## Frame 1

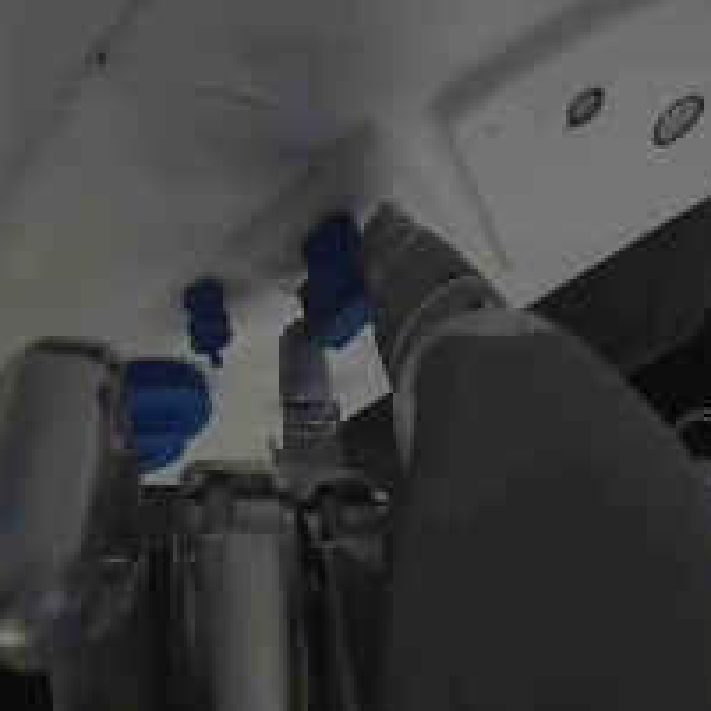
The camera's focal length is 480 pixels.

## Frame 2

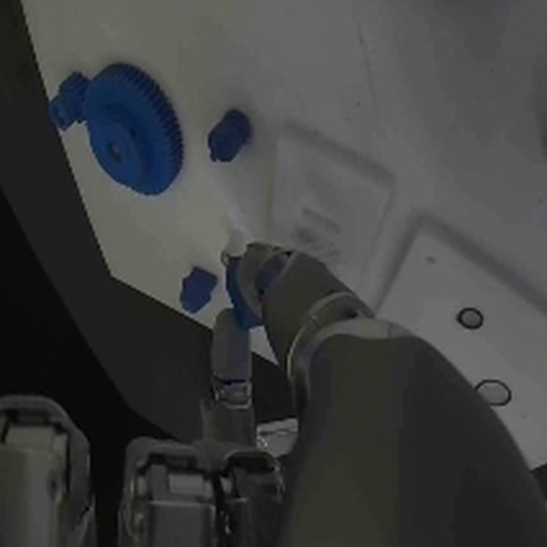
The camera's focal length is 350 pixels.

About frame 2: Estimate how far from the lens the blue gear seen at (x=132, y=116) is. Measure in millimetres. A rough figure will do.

~166 mm

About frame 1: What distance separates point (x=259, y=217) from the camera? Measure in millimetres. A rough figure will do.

~137 mm

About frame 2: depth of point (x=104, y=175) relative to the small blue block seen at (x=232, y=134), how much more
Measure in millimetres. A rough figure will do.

~76 mm

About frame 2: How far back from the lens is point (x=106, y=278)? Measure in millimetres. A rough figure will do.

~340 mm

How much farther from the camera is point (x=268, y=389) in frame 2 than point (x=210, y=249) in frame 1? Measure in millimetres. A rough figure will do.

185 mm

